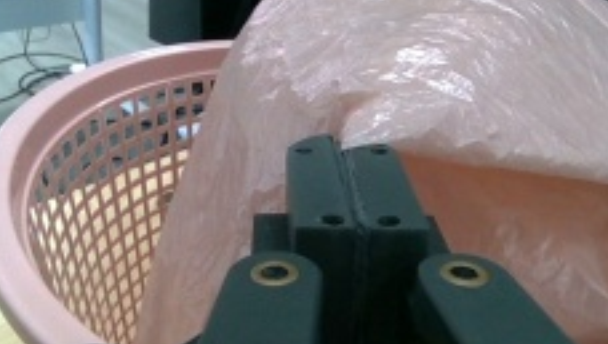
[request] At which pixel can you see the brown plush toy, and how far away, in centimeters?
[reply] I can't see the brown plush toy here.
[request] How far is the pink basket at (81, 206) from me, looking through this camera, in centimeters? No need to be exact.
[reply] around 26 centimetres
